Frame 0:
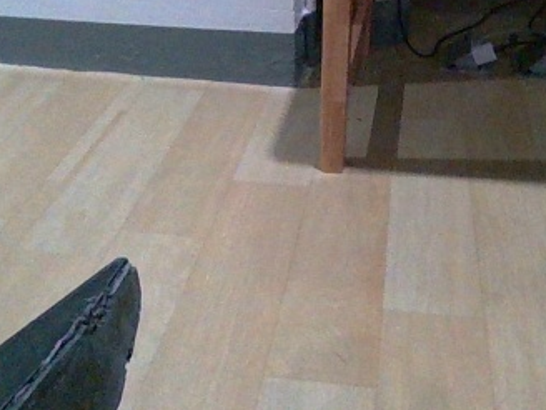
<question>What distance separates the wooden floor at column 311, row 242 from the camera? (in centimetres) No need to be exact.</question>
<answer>I'd estimate 91 centimeters.</answer>
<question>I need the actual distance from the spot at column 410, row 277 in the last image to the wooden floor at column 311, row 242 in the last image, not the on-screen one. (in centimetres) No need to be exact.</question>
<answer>Looks like 14 centimeters.</answer>
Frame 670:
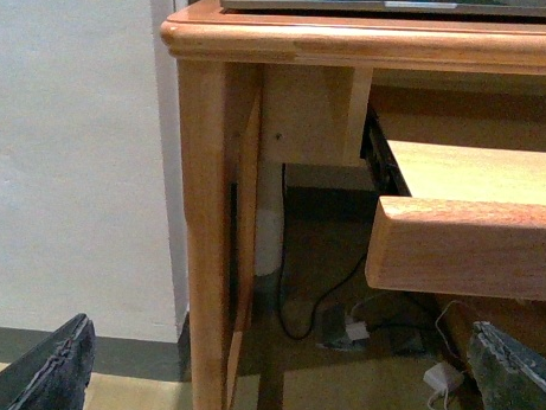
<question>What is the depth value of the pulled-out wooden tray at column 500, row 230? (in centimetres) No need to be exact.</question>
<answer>24 centimeters.</answer>
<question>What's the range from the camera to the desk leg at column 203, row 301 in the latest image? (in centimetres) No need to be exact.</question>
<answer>47 centimeters from the camera.</answer>
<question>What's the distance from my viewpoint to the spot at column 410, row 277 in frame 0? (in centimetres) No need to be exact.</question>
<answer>I'd say 84 centimeters.</answer>
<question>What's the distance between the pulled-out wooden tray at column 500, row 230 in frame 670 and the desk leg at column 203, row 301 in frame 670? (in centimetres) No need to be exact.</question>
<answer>Somewhere around 31 centimeters.</answer>
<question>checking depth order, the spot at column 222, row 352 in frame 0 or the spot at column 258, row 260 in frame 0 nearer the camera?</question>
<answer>The spot at column 222, row 352 in frame 0 is closer.</answer>
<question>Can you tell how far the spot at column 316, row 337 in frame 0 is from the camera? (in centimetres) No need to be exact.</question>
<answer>That's 77 centimeters.</answer>
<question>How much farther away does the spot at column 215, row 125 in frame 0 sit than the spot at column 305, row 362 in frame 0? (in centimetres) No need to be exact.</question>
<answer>Around 43 centimeters, I think.</answer>
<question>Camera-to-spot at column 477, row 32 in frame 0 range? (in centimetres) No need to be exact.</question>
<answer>It's about 146 centimeters away.</answer>
